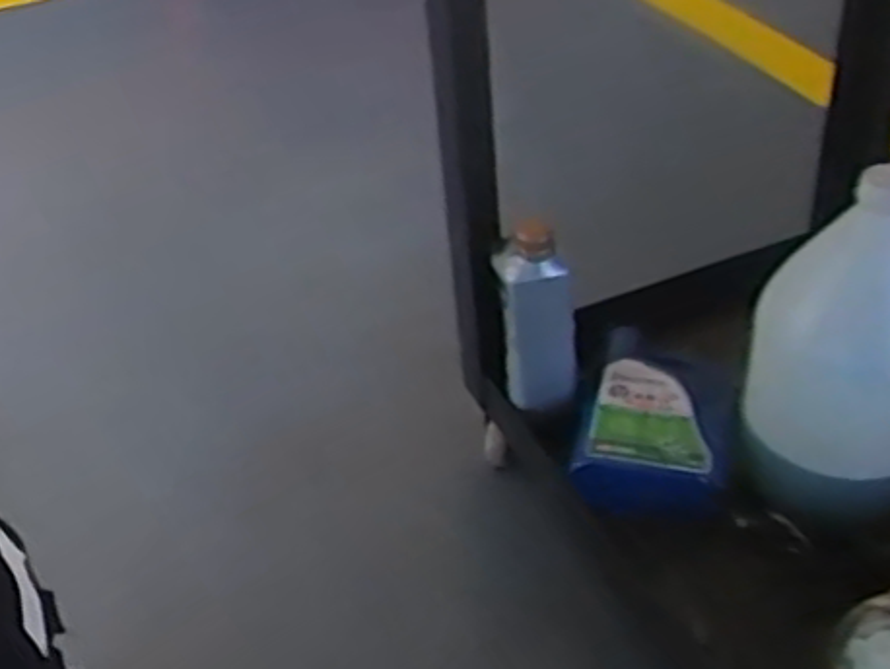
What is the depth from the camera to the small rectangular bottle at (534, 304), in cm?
97.9
